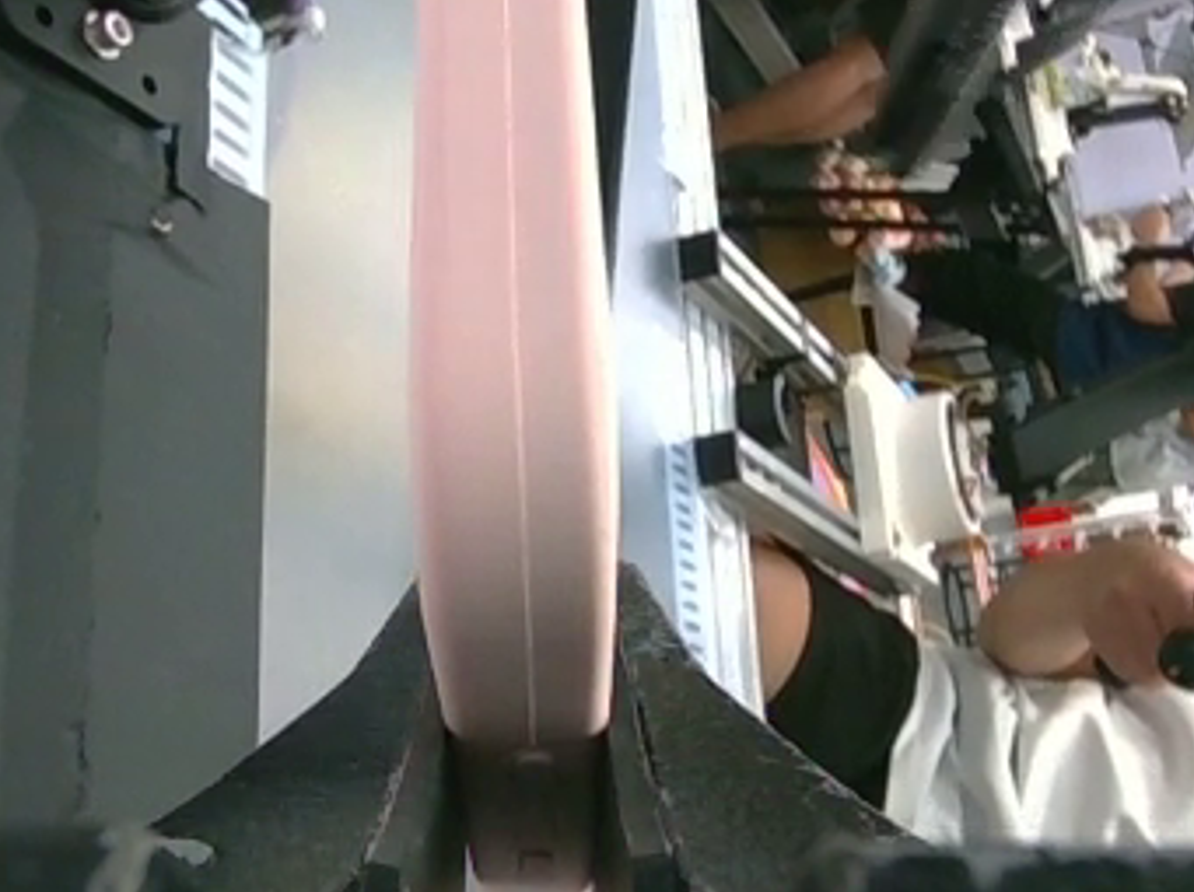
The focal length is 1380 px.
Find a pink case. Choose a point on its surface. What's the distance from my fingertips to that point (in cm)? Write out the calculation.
Where the fingertips would meet: pixel (532, 589), depth ≈ 14.9 cm
Pink case: pixel (512, 278), depth ≈ 8.4 cm
Ahead = object depth − fingertip depth = 8.4 − 14.9 = -6.5 cm
Right of the fingertips ≈ 0.0 cm
Down from the fingertips ≈ -2.6 cm
Total distance = √(ahead² + right² + down²) = √((-6.5)² + 0.0² + (-2.6)²) = 7.0 cm
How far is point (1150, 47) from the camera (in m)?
3.811
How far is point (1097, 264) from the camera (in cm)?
383.1
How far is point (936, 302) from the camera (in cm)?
395.3
